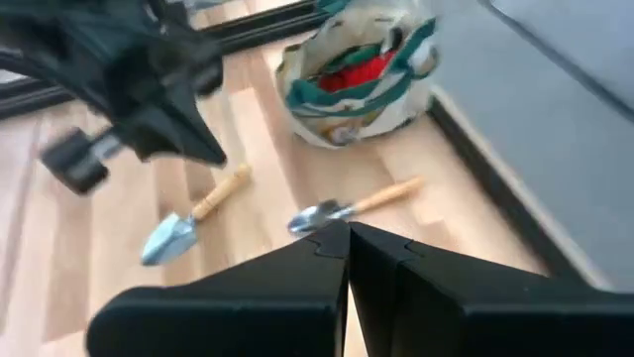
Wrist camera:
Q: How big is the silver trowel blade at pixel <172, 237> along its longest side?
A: Roughly 7.4 centimeters.
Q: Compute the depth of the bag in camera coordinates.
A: Roughly 36.0 centimeters.
